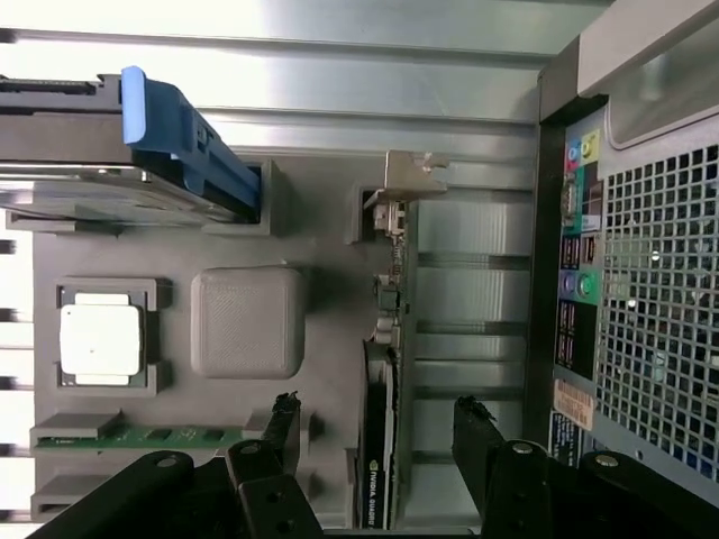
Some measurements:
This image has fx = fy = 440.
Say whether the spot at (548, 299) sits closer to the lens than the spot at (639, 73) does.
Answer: no
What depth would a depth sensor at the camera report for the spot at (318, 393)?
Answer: 258 mm
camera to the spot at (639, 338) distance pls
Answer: 183 mm
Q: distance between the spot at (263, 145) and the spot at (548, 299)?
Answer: 185 mm
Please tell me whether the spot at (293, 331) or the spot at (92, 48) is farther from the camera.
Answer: the spot at (92, 48)
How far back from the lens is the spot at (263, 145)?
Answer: 257 mm
